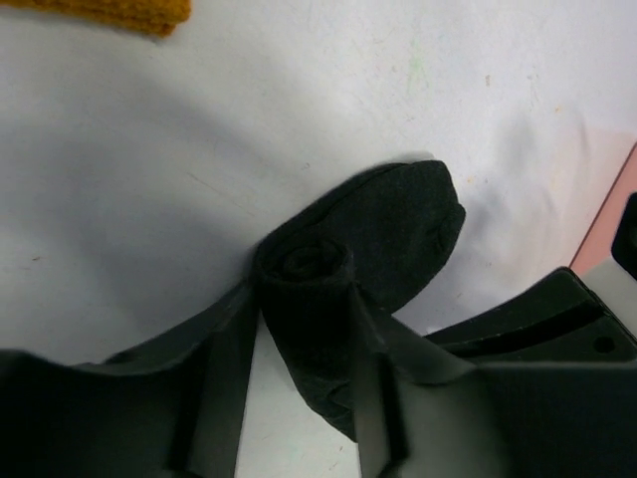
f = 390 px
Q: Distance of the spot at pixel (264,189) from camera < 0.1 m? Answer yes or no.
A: no
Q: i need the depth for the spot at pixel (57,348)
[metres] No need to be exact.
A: approx. 0.11 m
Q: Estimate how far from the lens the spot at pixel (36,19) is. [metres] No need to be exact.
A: approx. 0.09 m
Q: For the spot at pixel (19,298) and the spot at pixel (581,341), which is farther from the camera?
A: the spot at pixel (581,341)
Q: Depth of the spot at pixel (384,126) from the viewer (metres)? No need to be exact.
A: approx. 0.17 m
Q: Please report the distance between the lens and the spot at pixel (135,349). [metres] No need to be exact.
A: approx. 0.08 m
